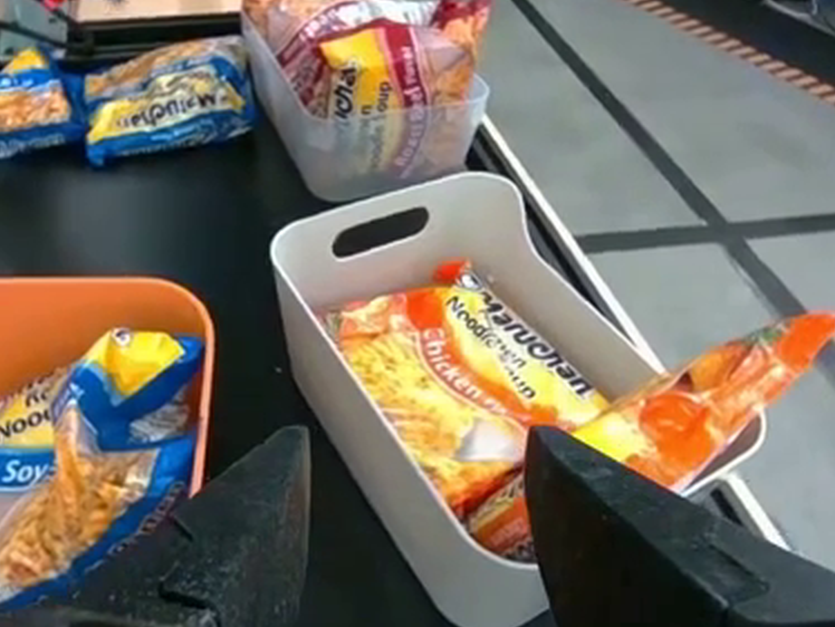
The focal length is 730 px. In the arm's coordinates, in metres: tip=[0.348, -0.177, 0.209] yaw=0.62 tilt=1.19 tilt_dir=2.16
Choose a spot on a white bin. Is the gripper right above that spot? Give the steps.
White bin: pixel (487, 592)
Spot straight below the gripper: below the picture
Error right in the picture ≈ 0.042 m
Error up in the picture ≈ 0.060 m
Picture right, in the arm's axes = (cos(yaw), sin(yaw)) = (cos(0.62), sin(0.62)) = (0.814, 0.581)
Picture up, in the arm's axes = (-sin(yaw), cos(yaw)) = (-0.581, 0.814)
Move = error right × picture right + error up × picture up = 0.042 × (0.814, 0.581) + 0.060 × (-0.581, 0.814) = (-0.001, 0.073) m
New position = tip + move = (0.348, -0.177) + (-0.001, 0.073) = (0.347, -0.104) m
Distance to move = √((-0.001)² + 0.073²) = 0.073 m
Lined up (within 0.02 m)? 0.073 ≥ 0.02, so no
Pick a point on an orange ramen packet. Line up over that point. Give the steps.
Orange ramen packet: pixel (467, 380)
Spot straight below the gripper: below the picture
Error right in the picture ≈ 0.047 m
Error up in the picture ≈ 0.171 m
Picture right, in the arm's axes = (cos(yaw), sin(yaw)) = (cos(0.62), sin(0.62)) = (0.814, 0.581)
Picture up, in the arm's axes = (-sin(yaw), cos(yaw)) = (-0.581, 0.814)
Move = error right × picture right + error up × picture up = 0.047 × (0.814, 0.581) + 0.171 × (-0.581, 0.814) = (-0.061, 0.167) m
New position = tip + move = (0.348, -0.177) + (-0.061, 0.167) = (0.287, -0.010) m
Distance to move = √((-0.061)² + 0.167²) = 0.178 m
Lined up already (within 0.02 m)? 0.178 ≥ 0.02, so no
